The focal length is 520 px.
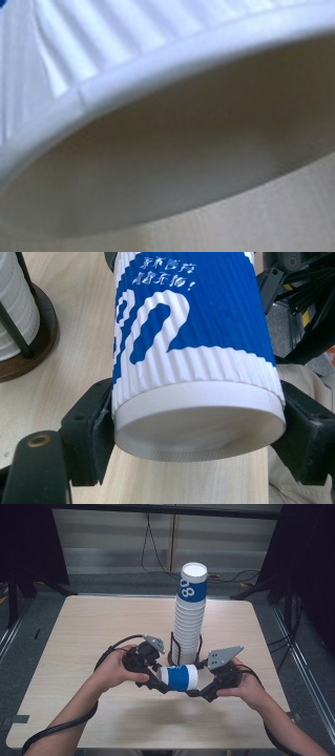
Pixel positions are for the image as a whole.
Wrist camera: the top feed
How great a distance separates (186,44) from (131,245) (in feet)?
0.485

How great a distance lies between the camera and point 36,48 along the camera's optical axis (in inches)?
2.75

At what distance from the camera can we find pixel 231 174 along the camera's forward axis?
122mm

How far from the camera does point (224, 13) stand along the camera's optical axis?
6.3 cm

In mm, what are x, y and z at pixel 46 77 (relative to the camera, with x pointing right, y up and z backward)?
(-16, 7, -68)

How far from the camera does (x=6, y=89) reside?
0.074 metres

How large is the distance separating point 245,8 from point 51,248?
0.520 ft

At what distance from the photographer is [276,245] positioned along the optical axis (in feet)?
0.658

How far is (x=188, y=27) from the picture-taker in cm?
6.4

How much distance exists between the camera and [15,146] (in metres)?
0.071

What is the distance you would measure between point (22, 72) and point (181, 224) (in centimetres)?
14.2

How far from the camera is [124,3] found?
0.220ft

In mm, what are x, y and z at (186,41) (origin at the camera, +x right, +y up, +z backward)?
(2, 10, -63)

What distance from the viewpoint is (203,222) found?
20.5 cm

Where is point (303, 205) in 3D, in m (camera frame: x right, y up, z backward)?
(0.053, -0.031, -0.209)
